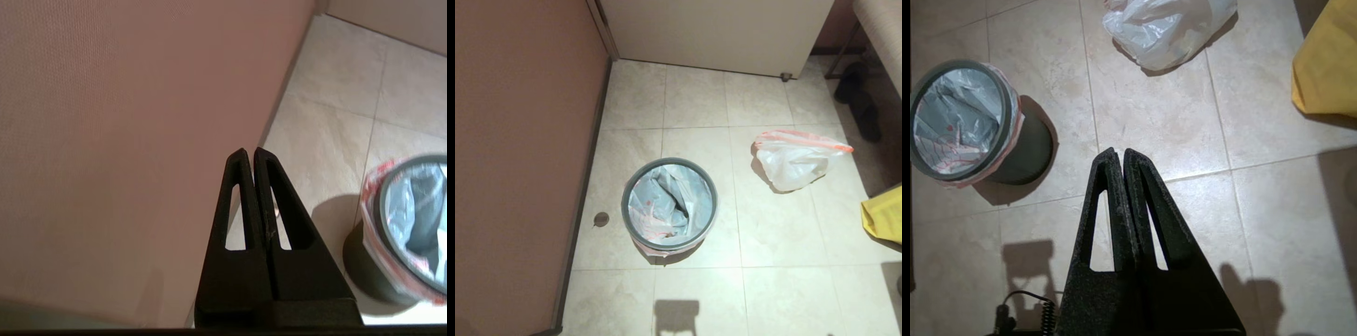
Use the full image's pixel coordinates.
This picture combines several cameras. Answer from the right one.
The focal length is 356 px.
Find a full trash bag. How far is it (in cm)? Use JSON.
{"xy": [1167, 18], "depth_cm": 72.0}
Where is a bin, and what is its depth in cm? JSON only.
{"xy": [1026, 151], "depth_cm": 83.0}
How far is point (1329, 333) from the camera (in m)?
0.682
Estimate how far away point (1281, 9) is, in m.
0.813
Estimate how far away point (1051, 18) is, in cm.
104.3
